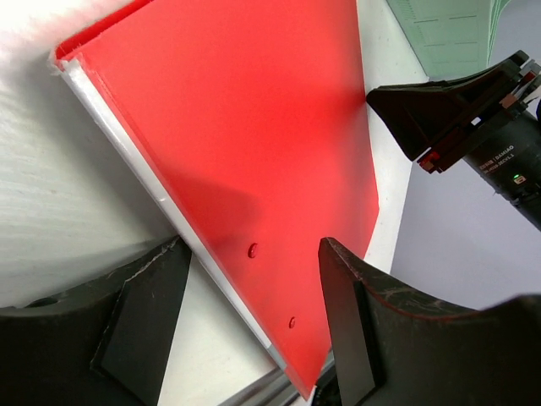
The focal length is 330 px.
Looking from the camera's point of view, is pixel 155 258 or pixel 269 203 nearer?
pixel 155 258

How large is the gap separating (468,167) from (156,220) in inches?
25.57

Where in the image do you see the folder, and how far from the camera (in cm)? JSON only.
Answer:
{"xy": [254, 144], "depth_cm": 16.8}

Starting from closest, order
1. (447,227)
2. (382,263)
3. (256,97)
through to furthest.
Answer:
(256,97), (382,263), (447,227)

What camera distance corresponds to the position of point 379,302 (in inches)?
2.95

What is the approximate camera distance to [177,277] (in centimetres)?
13.3

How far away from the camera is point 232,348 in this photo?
0.668ft

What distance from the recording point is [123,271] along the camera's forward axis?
10.0 cm

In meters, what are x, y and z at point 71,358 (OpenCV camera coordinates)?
(-0.037, 0.029, 0.063)

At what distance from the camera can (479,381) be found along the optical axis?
43 millimetres

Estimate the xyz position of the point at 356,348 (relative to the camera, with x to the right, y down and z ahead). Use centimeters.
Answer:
(2.5, 3.8, 8.9)

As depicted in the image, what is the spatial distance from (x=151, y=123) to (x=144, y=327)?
6.6 centimetres

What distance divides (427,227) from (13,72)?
68.4cm

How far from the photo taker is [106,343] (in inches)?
3.00

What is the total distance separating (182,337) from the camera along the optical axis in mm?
164

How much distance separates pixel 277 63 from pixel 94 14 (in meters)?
0.098

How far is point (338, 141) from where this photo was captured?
0.274 metres

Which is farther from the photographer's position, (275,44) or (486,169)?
(486,169)
